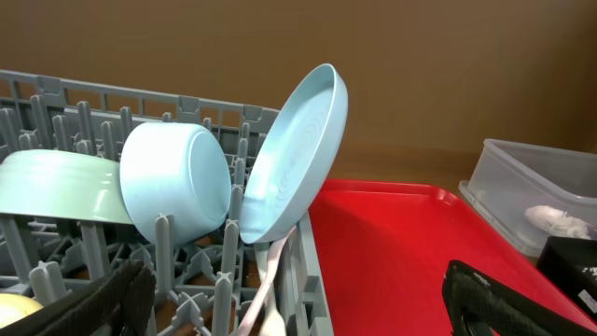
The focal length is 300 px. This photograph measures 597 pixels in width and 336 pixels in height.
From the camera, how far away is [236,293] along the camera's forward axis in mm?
267

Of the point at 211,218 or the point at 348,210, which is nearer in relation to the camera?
the point at 211,218

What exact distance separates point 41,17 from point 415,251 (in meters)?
0.65

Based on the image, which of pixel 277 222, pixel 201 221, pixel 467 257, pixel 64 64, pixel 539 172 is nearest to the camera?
pixel 277 222

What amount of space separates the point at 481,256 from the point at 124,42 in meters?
0.64

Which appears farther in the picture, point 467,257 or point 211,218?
point 467,257

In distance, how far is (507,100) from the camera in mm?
710

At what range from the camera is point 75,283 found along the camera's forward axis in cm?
24.4

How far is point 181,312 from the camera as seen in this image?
9.09 inches

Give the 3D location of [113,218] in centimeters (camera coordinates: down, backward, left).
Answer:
(3.6, -21.6, 13.4)

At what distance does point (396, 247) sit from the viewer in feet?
1.27

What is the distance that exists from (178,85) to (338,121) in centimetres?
43.3

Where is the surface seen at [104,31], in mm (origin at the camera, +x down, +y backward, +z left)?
(-225, -489, 317)

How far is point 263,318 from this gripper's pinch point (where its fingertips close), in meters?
0.17

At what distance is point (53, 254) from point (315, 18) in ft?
1.66

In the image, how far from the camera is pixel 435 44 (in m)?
0.61

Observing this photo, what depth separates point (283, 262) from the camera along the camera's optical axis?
249 mm

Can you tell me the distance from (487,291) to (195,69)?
567mm

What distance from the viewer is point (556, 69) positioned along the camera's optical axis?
69.2 cm

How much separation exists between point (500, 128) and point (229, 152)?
0.67m

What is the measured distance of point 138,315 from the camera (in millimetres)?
87

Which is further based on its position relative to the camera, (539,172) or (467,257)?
(539,172)

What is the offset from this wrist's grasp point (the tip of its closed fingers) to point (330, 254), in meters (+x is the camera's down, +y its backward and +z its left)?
(0.066, -0.260, -0.038)

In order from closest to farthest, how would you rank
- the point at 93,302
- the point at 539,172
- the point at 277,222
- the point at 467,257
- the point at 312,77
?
the point at 93,302 < the point at 277,222 < the point at 312,77 < the point at 467,257 < the point at 539,172

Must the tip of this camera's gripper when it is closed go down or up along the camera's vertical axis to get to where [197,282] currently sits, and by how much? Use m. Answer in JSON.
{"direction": "down", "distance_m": 0.071}

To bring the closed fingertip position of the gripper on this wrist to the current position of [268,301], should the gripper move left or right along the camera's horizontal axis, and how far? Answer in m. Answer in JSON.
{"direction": "left", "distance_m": 0.023}

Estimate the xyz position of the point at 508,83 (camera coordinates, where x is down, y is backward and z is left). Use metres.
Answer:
(-0.196, -0.686, -0.480)
